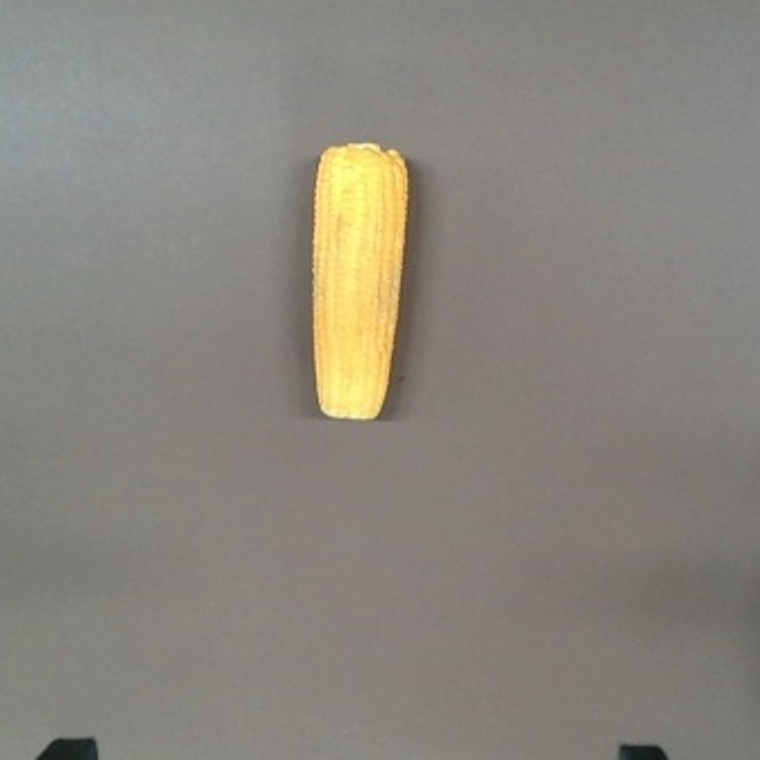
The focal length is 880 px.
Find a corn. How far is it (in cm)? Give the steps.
Location: (360, 203)
Opposite edges: (360, 144), (360, 417)
Size in pixels = 417 - 144 = 273 px
Physical size ≈ 15.2 cm
Distance = focal length · physical size / size in pixels = 880 · 15.2 / 273 = 49.0 cm
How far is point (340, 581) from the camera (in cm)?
57.7
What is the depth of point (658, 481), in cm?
55.2
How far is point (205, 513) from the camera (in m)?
0.570
